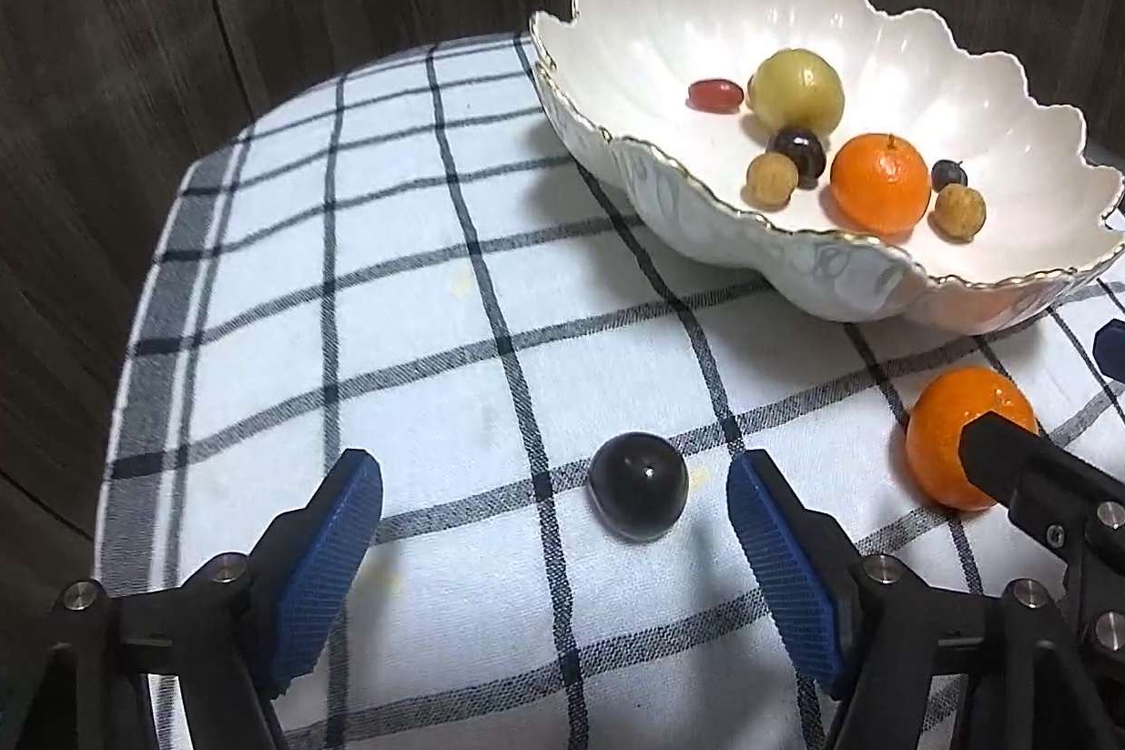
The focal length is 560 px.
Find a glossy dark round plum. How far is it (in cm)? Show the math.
Position in the image: (638, 485)
Edge pixels: (603, 519), (675, 448)
Size in the image = sqrt((675 - 603)^2 + (519 - 448)^2) = 101 px
True size ≈ 2.5 cm
Depth = focal length * true size / size in the image = 560 * 2.5 / 101 = 13.9 cm
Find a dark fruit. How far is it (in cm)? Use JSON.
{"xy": [799, 144], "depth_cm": 22.0}
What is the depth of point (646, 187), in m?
0.155
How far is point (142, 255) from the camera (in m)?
0.380
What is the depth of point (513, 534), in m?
0.142
